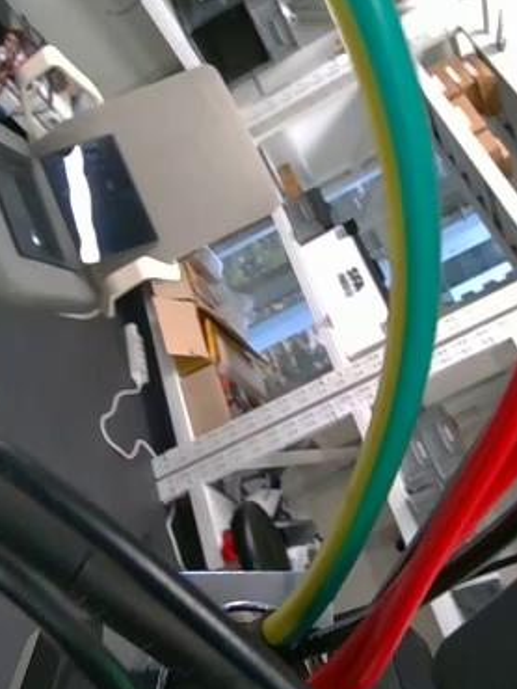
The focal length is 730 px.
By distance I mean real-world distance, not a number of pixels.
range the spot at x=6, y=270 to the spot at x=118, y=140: 0.59 m.
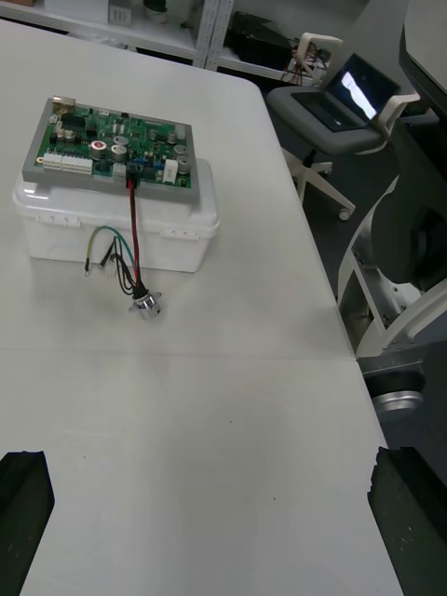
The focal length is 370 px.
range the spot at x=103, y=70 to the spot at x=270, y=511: 0.98 m.
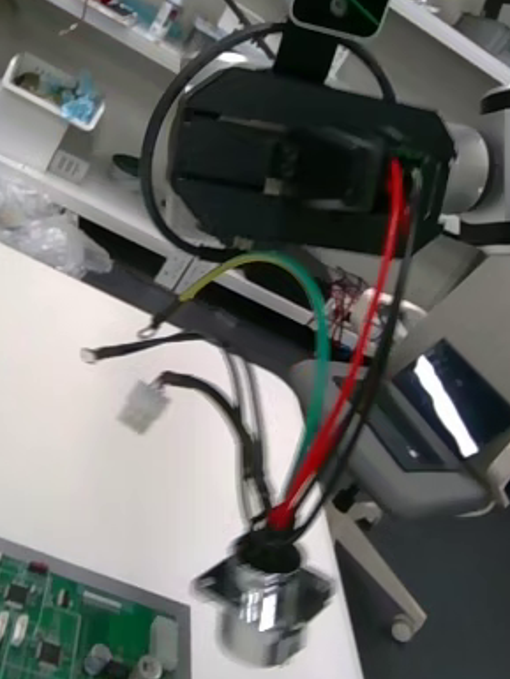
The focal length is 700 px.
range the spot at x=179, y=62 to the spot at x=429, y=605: 1.95 m.
